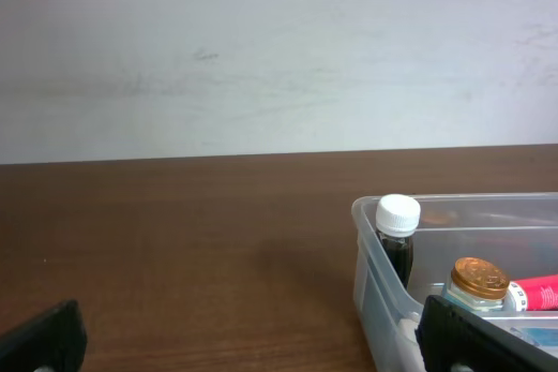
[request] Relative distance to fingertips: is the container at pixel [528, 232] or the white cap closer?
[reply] The white cap
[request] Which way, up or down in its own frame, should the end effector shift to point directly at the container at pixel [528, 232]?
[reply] Down
